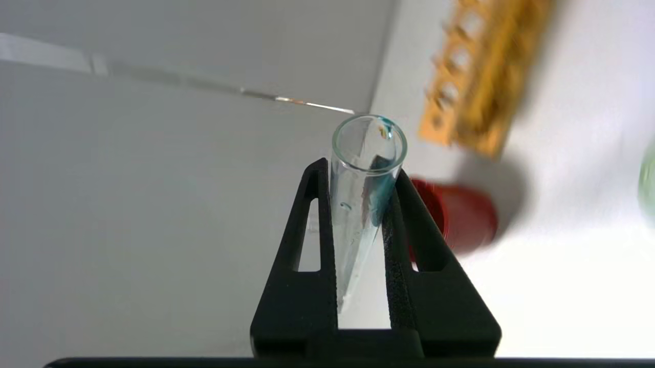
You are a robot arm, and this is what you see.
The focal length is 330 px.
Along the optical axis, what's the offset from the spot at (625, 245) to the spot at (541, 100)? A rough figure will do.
56 millimetres
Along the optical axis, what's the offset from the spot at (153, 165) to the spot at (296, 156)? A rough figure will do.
96 millimetres
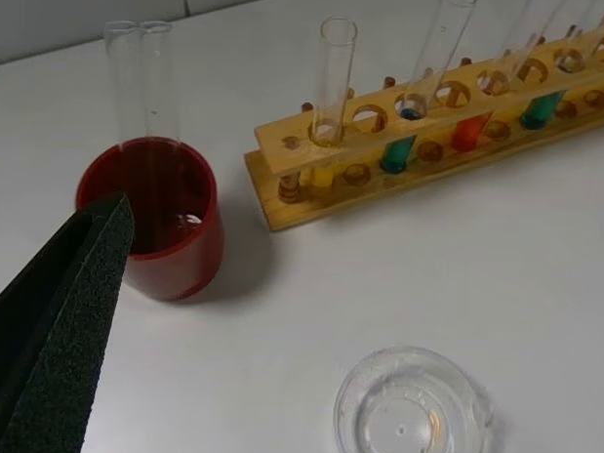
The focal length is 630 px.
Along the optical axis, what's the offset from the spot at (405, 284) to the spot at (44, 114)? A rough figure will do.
69 millimetres
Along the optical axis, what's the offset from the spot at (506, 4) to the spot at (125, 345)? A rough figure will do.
-133 millimetres
